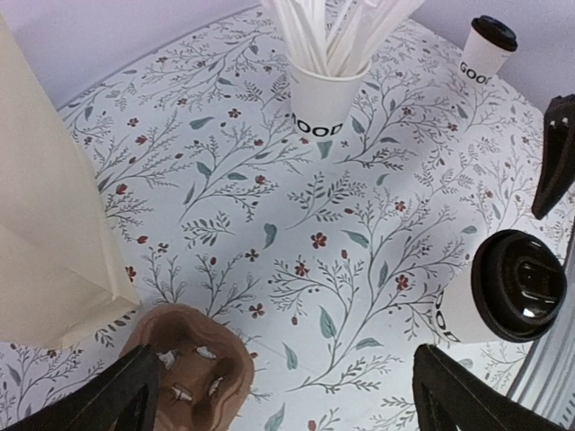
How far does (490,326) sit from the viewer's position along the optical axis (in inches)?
6.57

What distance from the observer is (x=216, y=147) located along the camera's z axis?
0.35 metres

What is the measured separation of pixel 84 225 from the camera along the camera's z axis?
215 millimetres

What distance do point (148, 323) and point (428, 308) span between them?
26.2 centimetres

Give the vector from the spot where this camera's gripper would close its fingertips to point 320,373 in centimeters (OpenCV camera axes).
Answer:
(3.1, 9.3, 15.4)

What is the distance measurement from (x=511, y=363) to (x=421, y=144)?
297 mm

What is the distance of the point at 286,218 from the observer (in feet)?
1.04

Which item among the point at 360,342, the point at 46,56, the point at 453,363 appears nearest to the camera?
the point at 453,363

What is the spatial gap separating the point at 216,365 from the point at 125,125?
0.33 meters

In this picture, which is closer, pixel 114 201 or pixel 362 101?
pixel 114 201

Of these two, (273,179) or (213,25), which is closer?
(273,179)

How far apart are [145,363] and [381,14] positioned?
0.30 meters

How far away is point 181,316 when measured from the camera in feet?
0.74

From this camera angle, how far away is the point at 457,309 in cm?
21.6

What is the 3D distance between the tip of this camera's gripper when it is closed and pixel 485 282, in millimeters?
160

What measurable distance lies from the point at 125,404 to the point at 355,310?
23.8cm

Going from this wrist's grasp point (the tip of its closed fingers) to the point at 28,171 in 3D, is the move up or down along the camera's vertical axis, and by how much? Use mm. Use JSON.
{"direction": "up", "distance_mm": 77}

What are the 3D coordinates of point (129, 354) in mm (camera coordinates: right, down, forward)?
(-49, 45, 81)

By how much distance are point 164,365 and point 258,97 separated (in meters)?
0.34

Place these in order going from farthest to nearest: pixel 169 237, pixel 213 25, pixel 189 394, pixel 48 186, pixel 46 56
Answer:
pixel 213 25 → pixel 46 56 → pixel 169 237 → pixel 189 394 → pixel 48 186

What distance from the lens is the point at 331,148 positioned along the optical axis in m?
0.36

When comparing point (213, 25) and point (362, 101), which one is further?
point (213, 25)

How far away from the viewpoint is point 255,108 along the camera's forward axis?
1.273 feet

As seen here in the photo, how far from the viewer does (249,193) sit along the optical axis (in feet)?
1.08

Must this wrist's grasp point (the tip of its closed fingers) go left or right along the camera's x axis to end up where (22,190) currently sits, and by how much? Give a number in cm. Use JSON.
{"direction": "left", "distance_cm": 15.7}

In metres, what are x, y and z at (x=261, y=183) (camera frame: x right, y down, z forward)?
(-0.025, -0.030, 0.335)

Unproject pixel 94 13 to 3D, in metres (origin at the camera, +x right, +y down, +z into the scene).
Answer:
(-0.292, -0.305, 0.339)
